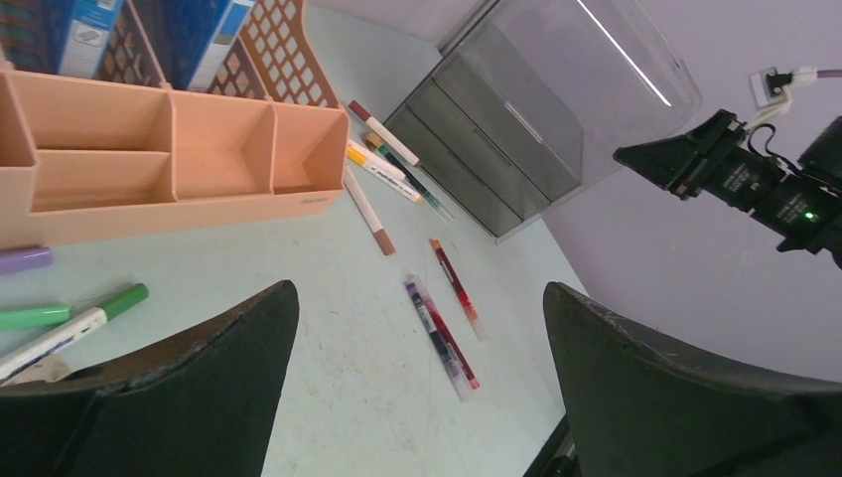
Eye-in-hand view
Would a hand coming straight in from the right edge of the frame pass the red pen seen at (x=472, y=315)'s horizontal position before reaching the purple pen seen at (x=19, y=260)'s?
Answer: Yes.
If something is placed just left of the purple pen seen at (x=19, y=260) in the picture, is it on the side of the purple pen seen at (x=19, y=260) that faces the red pen seen at (x=472, y=315)?
Answer: No.
Moving straight at a fixed speed, which of the purple pen seen at (x=19, y=260) or the red pen seen at (x=472, y=315) would take the camera more seconds to touch?
Answer: The red pen.
With only the camera's flash lighting them and equally reflective surfaces, which should I tell someone will look brighter, the purple pen seen at (x=19, y=260) or the red pen seen at (x=472, y=315)?
Answer: The purple pen.
